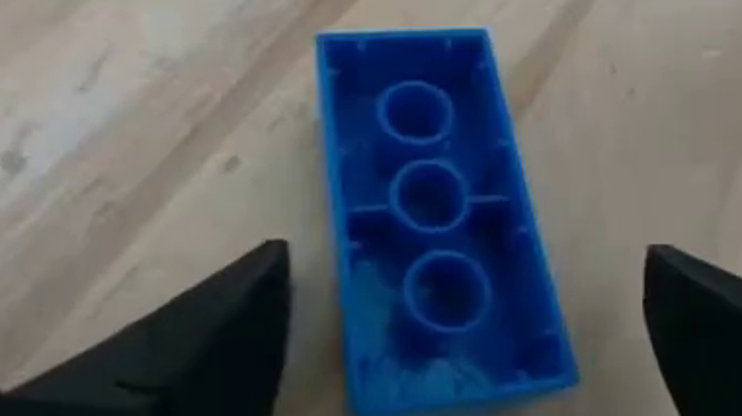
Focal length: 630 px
[INFO] the blue brick near column 438, row 217 camera depth: 4 inches
[INFO] Up/down to aim the fingers at the blue brick near column 438, row 217 (camera frame): up
